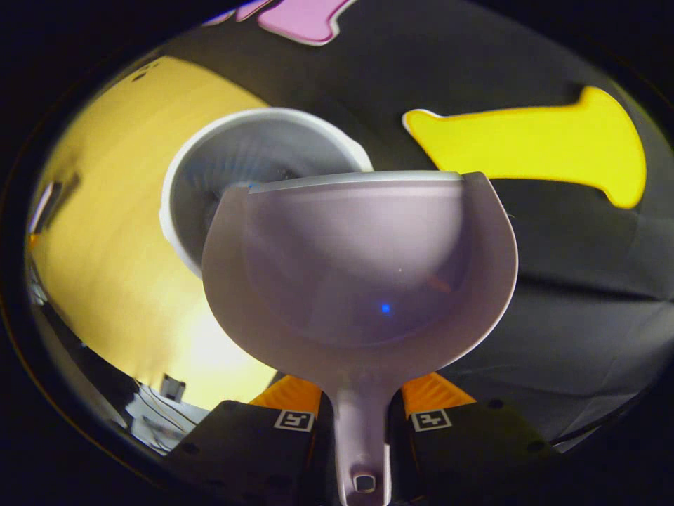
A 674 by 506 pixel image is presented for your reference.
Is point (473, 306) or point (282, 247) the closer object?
point (473, 306)

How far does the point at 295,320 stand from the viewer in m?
0.150

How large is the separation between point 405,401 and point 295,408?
0.048 m

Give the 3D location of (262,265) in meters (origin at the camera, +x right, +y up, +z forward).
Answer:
(-0.056, -0.010, 0.163)

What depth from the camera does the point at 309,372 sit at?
10.6cm

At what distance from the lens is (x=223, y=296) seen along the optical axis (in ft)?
0.425

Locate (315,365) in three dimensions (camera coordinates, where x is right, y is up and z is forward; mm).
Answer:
(-14, -73, 114)

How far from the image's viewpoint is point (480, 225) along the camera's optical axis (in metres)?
0.139

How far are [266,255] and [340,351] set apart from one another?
9.5cm

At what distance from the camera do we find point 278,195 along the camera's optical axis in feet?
0.532

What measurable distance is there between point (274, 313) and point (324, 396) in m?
0.081

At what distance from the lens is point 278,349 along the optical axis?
0.397 ft

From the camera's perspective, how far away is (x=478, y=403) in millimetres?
56

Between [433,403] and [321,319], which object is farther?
[321,319]

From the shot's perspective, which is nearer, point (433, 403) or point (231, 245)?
point (433, 403)

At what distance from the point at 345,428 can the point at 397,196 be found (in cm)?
16.3

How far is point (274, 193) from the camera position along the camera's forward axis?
0.532 ft

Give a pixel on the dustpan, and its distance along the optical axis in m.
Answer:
(359, 281), 0.157 m
